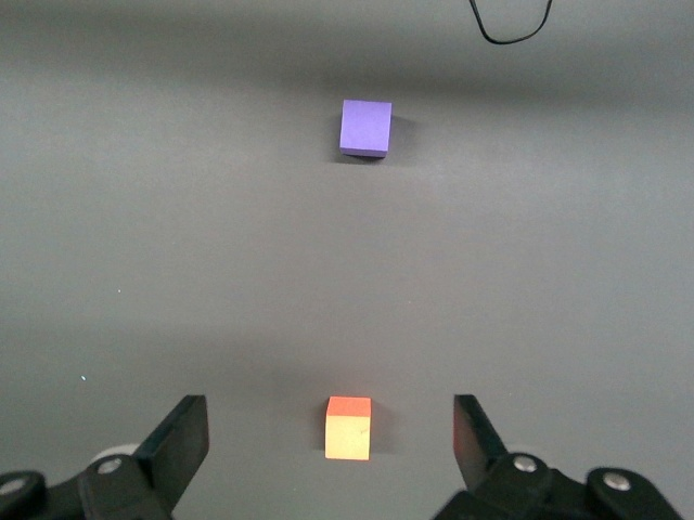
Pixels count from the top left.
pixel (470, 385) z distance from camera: 61.4 cm
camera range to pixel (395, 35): 56.6 cm
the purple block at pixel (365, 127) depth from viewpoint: 52.7 cm
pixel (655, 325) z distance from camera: 59.3 cm
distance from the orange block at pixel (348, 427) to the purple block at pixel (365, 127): 39.7 cm
